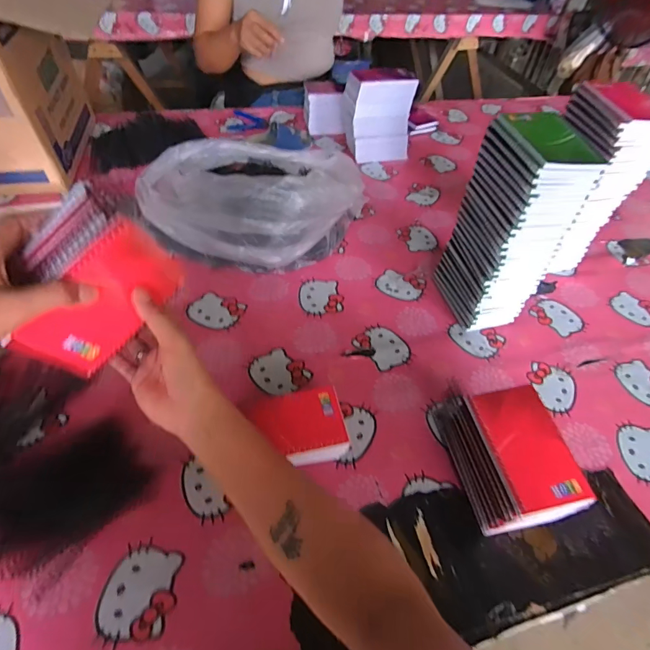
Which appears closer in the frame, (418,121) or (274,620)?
(274,620)

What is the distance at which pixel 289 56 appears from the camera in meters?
1.12

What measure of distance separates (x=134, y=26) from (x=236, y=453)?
2.10m

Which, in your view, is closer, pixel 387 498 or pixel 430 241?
pixel 387 498

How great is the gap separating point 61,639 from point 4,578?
8.9 centimetres

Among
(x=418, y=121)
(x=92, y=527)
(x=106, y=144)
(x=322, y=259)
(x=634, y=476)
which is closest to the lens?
(x=92, y=527)

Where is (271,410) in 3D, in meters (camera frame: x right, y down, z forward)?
(-0.063, 0.102, 0.485)

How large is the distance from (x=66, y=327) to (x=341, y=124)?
0.90 m

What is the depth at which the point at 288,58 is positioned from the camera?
112.2cm

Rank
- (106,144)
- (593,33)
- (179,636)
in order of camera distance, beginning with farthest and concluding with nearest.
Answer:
(593,33), (106,144), (179,636)

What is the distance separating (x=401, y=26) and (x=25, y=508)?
2360mm

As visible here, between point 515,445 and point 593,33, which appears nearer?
point 515,445

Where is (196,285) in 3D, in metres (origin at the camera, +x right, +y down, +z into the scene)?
(-0.213, -0.065, 0.684)

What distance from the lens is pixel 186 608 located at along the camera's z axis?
406 millimetres

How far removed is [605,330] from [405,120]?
24.74 inches

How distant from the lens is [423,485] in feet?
1.61

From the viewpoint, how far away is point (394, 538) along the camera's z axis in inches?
17.80

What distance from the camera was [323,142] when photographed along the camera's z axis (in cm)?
105.3

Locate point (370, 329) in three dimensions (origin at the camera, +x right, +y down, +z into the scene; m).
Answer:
(0.075, 0.008, 0.650)

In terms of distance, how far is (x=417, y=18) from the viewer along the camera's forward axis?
198.2 centimetres

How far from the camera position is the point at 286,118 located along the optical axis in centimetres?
113.5

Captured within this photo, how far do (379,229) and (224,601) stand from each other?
67.3cm

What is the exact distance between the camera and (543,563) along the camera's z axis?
44.1 centimetres
